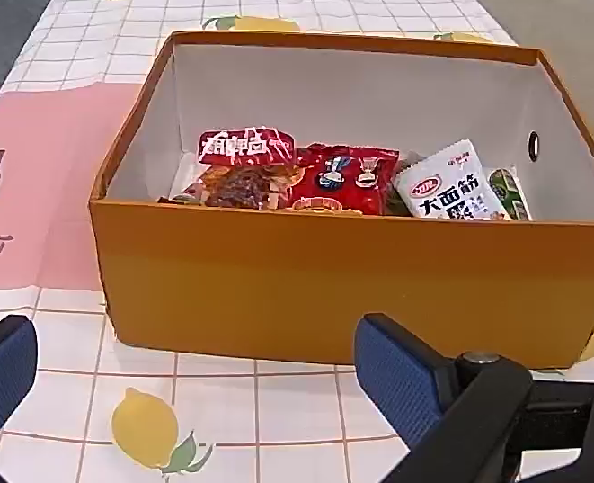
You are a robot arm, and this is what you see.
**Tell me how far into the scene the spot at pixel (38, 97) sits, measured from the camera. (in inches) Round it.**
25 in.

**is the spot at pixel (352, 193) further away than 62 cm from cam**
No.

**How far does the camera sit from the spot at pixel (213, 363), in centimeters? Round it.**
39 cm.

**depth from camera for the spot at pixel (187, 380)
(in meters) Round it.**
0.39 m.

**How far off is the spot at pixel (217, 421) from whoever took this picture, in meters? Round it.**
0.36 m.

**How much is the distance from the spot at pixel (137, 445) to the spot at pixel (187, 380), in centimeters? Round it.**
5 cm.

